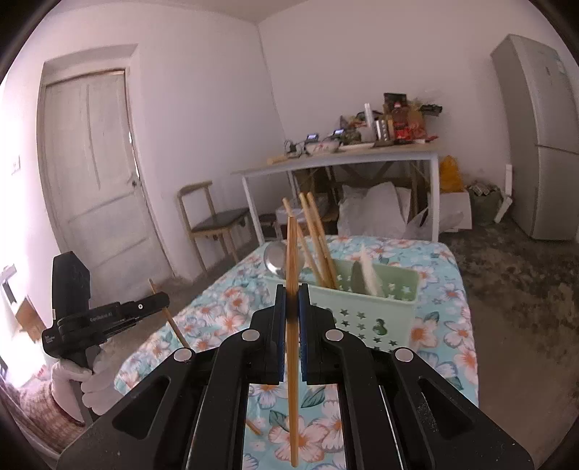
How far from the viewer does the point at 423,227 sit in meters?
1.016

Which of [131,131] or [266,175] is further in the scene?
[266,175]

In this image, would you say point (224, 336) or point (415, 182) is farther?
point (415, 182)

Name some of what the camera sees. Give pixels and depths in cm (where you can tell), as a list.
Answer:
- grey fridge (539,137)
- spoon (277,259): 33.3 cm
- door (94,174)
- basket (366,311): 20.3 cm
- cluttered white desk (344,159): 96.9 cm
- wooden chair (214,221): 154.6 cm

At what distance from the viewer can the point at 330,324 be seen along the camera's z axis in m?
0.089

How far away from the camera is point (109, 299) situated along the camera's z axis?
3.946 ft

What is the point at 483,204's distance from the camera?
126.3 cm

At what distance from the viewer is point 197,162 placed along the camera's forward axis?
1.599 meters

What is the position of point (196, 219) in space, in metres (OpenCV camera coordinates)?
(-0.754, -0.139, 1.606)

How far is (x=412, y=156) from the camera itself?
0.786 meters

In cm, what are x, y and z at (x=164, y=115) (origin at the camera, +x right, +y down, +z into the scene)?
(-98.3, -92.6, 129.1)

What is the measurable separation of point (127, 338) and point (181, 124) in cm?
161.7

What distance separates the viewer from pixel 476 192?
4.260 ft

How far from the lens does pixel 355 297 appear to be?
20.2cm

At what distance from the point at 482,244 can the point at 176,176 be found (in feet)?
7.464

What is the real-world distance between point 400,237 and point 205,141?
168.3 centimetres

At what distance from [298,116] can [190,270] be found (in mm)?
1881

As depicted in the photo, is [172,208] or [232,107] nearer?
[172,208]
